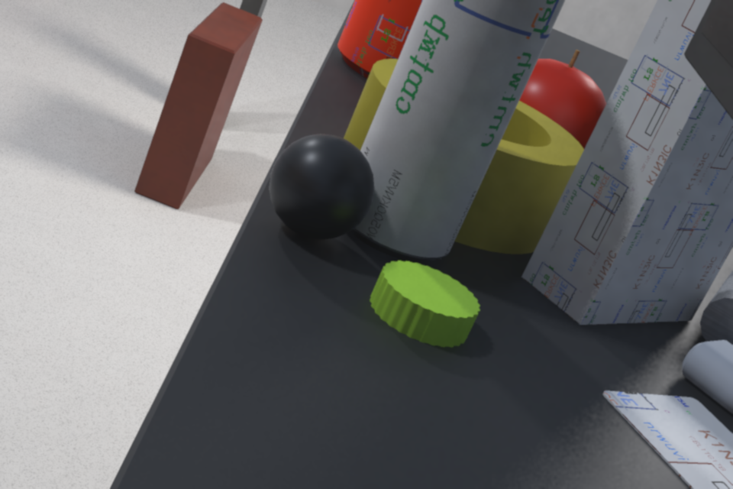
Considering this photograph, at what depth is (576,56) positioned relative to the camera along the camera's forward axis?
0.69 meters

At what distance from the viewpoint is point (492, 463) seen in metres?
0.40

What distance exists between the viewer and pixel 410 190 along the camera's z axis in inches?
19.85

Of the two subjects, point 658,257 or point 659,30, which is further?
point 658,257

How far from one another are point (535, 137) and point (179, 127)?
5.197 ft

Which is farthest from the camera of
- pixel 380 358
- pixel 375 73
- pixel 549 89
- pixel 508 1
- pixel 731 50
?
pixel 549 89

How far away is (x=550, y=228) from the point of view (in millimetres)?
544

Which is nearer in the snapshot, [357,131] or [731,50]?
[731,50]

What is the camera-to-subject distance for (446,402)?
1.385 ft

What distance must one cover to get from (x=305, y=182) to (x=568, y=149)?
0.17 m

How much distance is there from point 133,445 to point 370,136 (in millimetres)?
218

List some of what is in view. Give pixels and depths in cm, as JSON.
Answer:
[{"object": "cap", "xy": [424, 303], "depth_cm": 45.5}]

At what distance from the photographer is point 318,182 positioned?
477 mm

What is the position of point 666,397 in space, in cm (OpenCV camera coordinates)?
(12.2, 6.2, 49.6)

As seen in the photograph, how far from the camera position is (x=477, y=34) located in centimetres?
47.8

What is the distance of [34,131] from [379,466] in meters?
2.02

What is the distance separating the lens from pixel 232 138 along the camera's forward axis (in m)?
2.64

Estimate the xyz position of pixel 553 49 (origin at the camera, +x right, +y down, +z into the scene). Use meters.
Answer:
(0.166, -0.174, 1.092)
